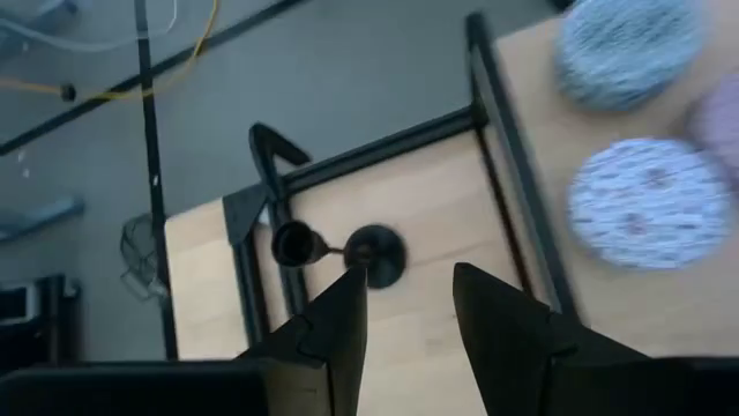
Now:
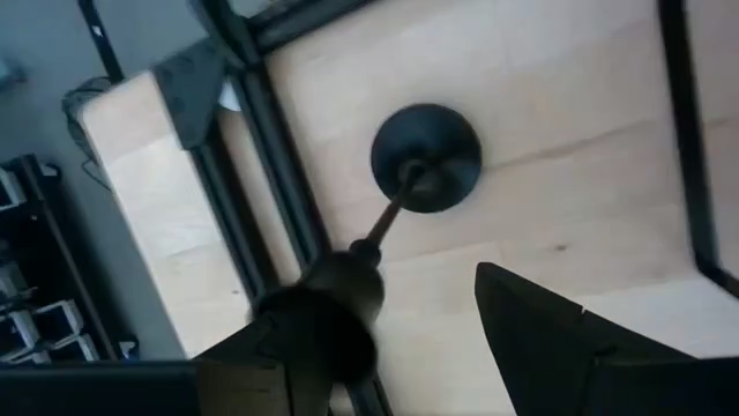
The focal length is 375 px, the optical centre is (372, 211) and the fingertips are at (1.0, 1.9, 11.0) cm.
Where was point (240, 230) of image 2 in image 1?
[254, 300]
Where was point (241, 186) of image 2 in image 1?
[259, 271]
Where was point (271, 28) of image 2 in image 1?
[296, 181]
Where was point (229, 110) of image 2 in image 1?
[262, 224]
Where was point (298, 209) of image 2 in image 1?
[294, 287]
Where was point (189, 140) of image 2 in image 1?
[235, 240]
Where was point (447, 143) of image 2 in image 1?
[387, 247]
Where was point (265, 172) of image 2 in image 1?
[276, 262]
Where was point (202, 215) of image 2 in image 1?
[228, 291]
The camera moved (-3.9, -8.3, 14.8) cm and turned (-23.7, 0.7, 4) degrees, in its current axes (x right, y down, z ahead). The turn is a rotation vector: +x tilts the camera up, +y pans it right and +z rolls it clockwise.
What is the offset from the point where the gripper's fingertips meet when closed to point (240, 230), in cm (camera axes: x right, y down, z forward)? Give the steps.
Match in image 1: (254, 300)
Lens distortion: small
Without the rotation = (254, 300) rotated by (23.7, -0.7, -4) degrees = (252, 151)
Parallax in y = 151 - 230 = -79 px
Pixels from centre = 151 - 211 = -60 px
Depth = (focal length * move down - pixels from centre * move ahead) / parallax = (375 * (-8.3) - (-60) * 14.8) / (-79) = (-3112.5 - (-888)) / (-79) = -2224.5 / (-79) = 28.2 cm
Right of the camera = (x - centre x) * depth / focal length = (240 - 372) * 28.2 / 375 = -9.9 cm
Down from the camera = (y - centre y) * depth / focal length = (230 - 211) * 28.2 / 375 = 1.4 cm
From the fingertips = (right, down, depth) - fingertips = (-9.9, 1.4, 28.2) - (1.0, 1.9, 11.0) = (-10.9, -0.5, 17.2) cm
Between the fingers? no
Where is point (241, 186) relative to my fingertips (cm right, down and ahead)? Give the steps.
Match in image 1: (259, 271)
Lens distortion: small
Without the rotation = (259, 271) rotated by (23.7, -0.7, -4) degrees = (251, 122)
Parallax in y = 122 - 186 = -64 px
Pixels from centre = 122 - 211 = -89 px
Depth = (focal length * move down - pixels from centre * move ahead) / parallax = (375 * (-8.3) - (-89) * 14.8) / (-64) = (-3112.5 - (-1317.2)) / (-64) = -1795.3 / (-64) = 28.1 cm
Right of the camera = (x - centre x) * depth / focal length = (241 - 372) * 28.1 / 375 = -9.8 cm
Down from the camera = (y - centre y) * depth / focal length = (186 - 211) * 28.1 / 375 = -1.9 cm
From the fingertips = (right, down, depth) - fingertips = (-9.8, -1.9, 28.1) - (1.0, 1.9, 11.0) = (-10.8, -3.8, 17.1) cm
Between the fingers? no
